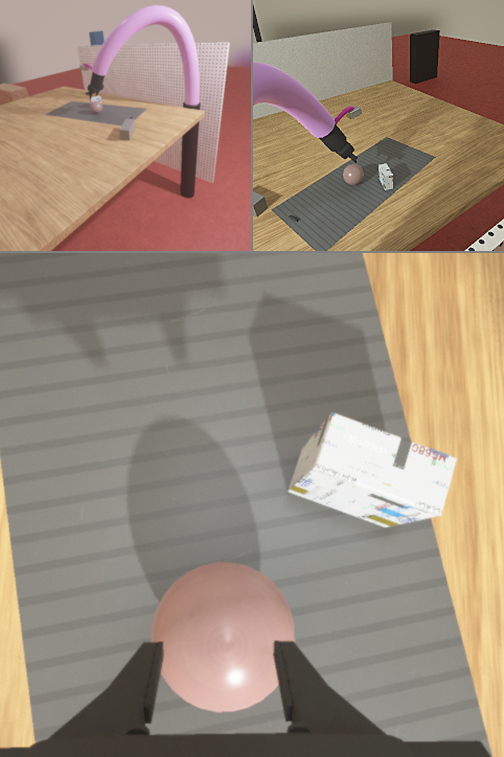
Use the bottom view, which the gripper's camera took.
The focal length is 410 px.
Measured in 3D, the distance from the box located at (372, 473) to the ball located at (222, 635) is 9.6 centimetres.
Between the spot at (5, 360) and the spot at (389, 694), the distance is 29.1 centimetres.
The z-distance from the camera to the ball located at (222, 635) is 15.9 centimetres.
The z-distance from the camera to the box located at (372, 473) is 18.6 centimetres.
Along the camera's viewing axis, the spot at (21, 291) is 23.9 centimetres out.
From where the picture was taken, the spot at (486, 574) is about 24.7 centimetres away.
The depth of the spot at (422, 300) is 27.1 centimetres.
